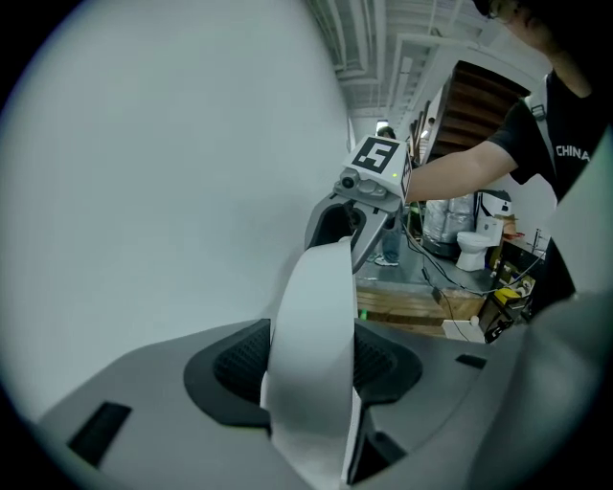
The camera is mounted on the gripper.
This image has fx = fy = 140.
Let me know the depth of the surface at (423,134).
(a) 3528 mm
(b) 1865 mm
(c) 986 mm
b
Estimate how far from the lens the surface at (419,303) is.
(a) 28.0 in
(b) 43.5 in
b
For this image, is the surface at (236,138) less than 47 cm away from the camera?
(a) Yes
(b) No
a
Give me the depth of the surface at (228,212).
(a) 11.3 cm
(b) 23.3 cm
b
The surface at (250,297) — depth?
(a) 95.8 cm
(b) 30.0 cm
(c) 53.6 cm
b
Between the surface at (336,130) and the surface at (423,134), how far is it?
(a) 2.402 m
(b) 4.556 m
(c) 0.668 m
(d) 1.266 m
a
